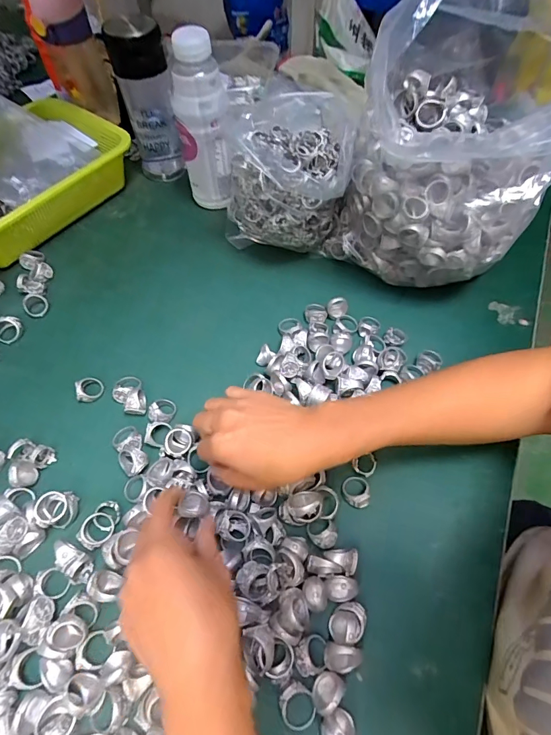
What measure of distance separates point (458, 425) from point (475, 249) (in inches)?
7.54

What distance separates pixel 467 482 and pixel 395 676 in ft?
0.547

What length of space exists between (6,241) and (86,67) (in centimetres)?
32.2

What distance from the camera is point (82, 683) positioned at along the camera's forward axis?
296 mm

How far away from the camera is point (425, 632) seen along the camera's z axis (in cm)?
31.5

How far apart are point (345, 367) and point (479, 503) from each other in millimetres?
174

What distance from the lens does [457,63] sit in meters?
0.425

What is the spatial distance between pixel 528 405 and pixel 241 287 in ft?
1.095

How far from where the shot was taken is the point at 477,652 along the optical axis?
12.05 inches

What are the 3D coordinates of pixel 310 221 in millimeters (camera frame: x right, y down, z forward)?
(40, -168, 466)

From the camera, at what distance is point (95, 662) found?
1.003 feet

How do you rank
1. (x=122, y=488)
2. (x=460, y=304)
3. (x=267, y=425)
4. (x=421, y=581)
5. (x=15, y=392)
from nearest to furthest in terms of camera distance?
1. (x=267, y=425)
2. (x=421, y=581)
3. (x=122, y=488)
4. (x=15, y=392)
5. (x=460, y=304)

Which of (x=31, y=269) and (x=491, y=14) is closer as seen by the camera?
(x=491, y=14)

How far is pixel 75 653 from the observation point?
29.7 cm

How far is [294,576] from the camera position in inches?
12.58

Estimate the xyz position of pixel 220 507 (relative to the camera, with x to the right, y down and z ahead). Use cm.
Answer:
(-4.7, 12.0, 34.8)

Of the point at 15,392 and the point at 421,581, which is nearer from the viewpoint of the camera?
the point at 421,581

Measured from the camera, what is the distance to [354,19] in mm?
1582

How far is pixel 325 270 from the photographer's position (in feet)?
1.673

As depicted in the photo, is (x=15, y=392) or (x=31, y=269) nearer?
(x=15, y=392)

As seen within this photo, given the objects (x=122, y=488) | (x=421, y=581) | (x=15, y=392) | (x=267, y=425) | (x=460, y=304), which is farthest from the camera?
(x=460, y=304)

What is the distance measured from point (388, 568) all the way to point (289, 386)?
0.182m

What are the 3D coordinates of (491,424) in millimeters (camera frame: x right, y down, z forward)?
(170, 45, 319)
